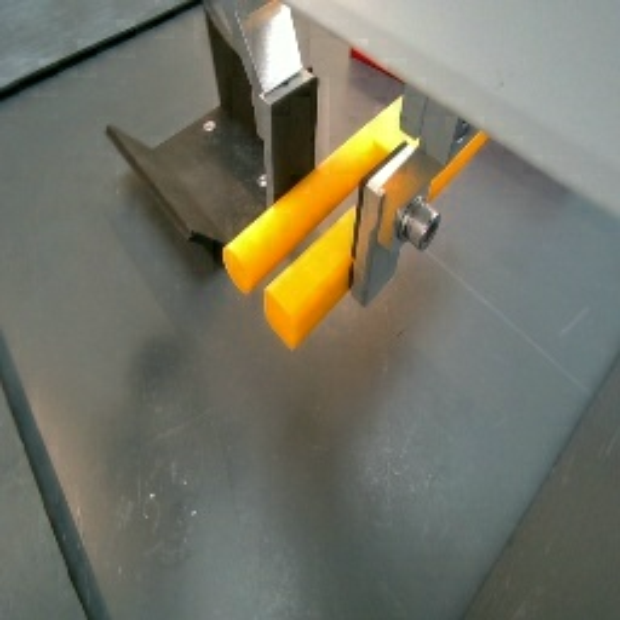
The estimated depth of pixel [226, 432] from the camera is 21.2 centimeters.
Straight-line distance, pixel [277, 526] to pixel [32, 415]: 15.3 centimeters.
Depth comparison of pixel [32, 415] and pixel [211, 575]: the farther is pixel [32, 415].
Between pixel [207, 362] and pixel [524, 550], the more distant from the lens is pixel [207, 362].
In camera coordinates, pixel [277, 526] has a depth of 18.9 centimeters.
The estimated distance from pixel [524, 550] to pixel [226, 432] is 15.1 centimeters.
